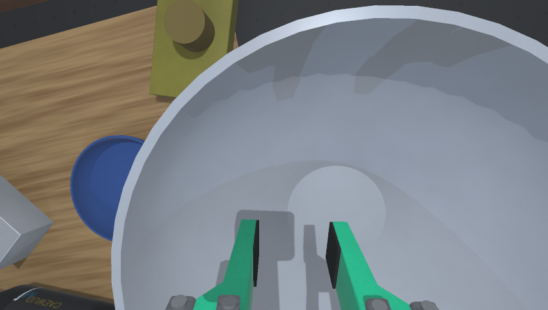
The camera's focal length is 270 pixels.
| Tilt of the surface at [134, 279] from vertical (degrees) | 6° |
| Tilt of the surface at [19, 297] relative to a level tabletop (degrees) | 80° |
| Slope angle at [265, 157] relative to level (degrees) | 45° |
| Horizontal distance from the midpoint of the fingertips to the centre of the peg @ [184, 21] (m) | 0.152 m |
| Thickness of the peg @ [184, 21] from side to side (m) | 0.031 m |
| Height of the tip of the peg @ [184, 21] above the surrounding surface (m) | 0.023 m |
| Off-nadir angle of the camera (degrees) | 8° |
